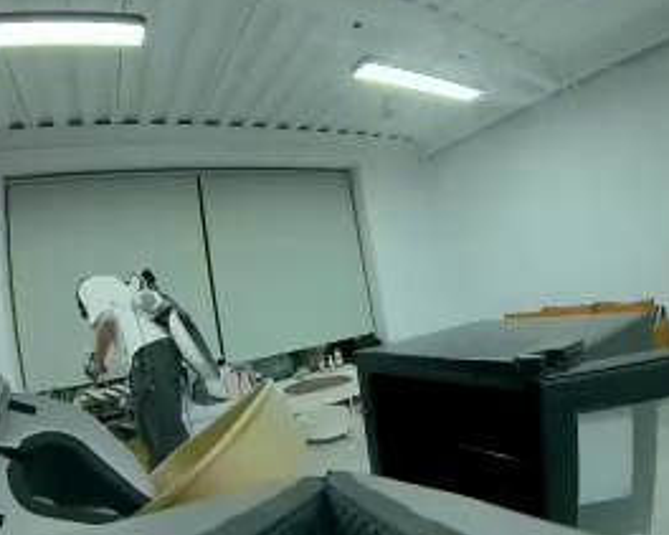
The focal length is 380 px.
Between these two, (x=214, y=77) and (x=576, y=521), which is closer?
(x=576, y=521)

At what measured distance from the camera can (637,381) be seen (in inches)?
11.86

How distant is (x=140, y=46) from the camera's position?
2.29 meters

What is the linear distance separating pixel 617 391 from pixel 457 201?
4534 millimetres

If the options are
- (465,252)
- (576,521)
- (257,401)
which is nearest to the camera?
(257,401)

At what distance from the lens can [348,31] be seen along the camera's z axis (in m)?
2.56

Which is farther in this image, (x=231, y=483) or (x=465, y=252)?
(x=465, y=252)

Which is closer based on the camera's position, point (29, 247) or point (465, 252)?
point (29, 247)

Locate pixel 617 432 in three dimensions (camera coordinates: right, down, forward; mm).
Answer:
(281, 161, 312)

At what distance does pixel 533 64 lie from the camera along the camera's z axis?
10.173ft

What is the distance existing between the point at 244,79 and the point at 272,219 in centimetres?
145.4

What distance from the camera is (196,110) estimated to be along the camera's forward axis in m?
3.33

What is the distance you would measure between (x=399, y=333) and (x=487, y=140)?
8.059 feet

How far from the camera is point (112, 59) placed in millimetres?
2330

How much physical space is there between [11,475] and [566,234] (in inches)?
163.86

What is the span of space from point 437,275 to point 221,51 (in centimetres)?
344.7

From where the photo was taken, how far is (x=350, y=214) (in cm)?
443.4

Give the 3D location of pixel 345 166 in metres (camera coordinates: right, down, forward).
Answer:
(0.131, -1.176, 4.382)

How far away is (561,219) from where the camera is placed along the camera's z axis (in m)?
3.50

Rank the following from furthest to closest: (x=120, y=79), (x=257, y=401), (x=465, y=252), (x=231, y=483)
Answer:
(x=465, y=252) → (x=120, y=79) → (x=257, y=401) → (x=231, y=483)

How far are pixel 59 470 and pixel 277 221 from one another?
12.765 feet

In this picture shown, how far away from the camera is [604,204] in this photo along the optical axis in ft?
10.27

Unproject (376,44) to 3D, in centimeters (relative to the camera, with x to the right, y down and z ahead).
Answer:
(32.2, -173.0, 275.4)
